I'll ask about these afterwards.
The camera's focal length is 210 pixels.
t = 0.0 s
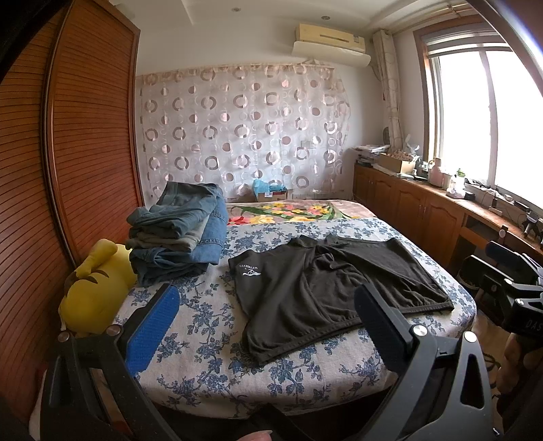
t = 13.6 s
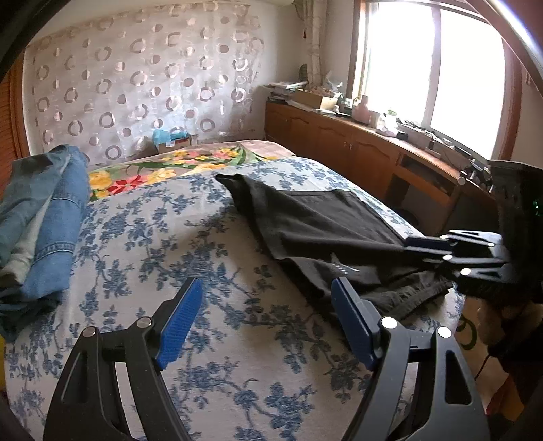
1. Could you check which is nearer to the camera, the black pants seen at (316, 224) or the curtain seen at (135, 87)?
the black pants
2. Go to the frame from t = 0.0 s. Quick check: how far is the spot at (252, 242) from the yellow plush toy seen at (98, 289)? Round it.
around 43 cm
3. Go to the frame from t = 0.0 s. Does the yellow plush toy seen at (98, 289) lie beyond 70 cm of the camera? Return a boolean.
false
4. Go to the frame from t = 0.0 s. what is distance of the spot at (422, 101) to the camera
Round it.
around 141 cm
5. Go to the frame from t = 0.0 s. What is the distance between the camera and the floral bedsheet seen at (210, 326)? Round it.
around 27 cm
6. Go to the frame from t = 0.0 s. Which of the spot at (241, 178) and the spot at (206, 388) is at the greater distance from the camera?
the spot at (241, 178)
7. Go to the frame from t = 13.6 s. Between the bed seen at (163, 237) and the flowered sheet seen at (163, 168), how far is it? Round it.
around 91 cm
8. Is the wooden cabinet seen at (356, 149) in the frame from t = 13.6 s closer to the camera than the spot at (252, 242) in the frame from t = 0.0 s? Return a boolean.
false
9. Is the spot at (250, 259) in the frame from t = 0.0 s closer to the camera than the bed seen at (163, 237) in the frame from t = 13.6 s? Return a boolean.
false
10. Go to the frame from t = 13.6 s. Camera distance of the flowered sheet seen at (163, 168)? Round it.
around 99 cm
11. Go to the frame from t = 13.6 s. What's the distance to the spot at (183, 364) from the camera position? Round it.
around 13 cm
